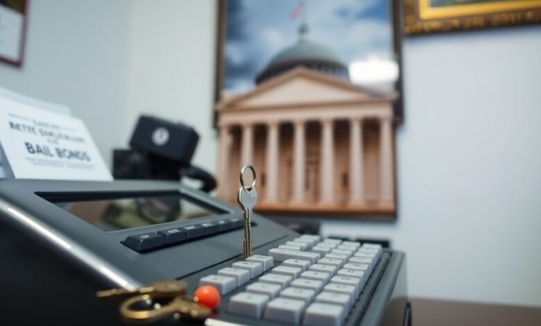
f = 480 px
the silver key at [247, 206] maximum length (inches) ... 3
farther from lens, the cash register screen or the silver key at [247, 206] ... cash register screen
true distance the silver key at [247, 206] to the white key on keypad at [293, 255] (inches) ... 2
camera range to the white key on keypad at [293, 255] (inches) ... 15
